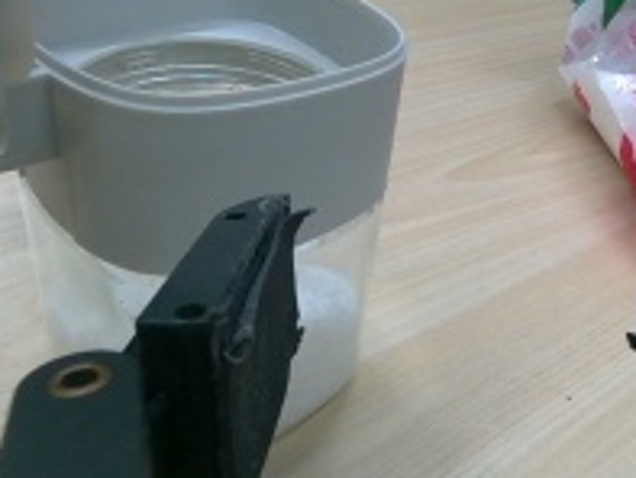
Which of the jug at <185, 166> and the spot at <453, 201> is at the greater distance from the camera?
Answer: The spot at <453, 201>.
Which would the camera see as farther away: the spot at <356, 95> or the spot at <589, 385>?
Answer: The spot at <589, 385>.
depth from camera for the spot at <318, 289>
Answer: Around 16.3 cm.
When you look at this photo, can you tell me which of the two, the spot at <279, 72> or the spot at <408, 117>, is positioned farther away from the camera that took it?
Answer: The spot at <408, 117>.
